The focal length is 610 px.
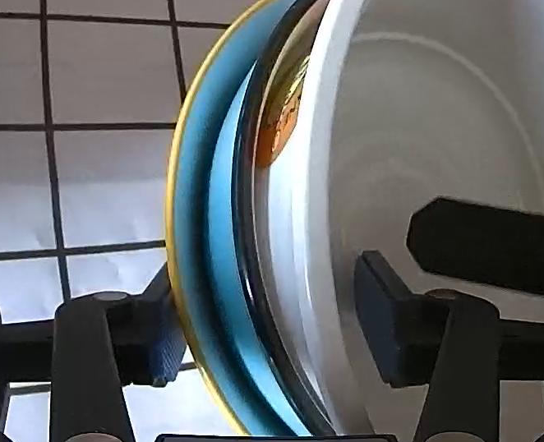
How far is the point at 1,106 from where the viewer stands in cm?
17.3

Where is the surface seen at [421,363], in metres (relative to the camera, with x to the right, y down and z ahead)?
(0.025, 0.025, 0.102)

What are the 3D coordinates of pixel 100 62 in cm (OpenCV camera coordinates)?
(-5.7, -5.1, 19.3)

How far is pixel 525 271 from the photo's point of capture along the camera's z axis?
5.40 inches

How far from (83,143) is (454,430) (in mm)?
150

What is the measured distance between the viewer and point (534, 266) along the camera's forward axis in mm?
136

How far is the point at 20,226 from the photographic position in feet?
0.557

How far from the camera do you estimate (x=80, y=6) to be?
193mm

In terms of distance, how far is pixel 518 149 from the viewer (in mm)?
175

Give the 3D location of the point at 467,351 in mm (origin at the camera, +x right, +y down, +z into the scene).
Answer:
(28, 19, 84)

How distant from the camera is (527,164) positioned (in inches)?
7.01

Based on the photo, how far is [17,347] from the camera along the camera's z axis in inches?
3.48

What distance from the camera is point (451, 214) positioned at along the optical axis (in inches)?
5.76
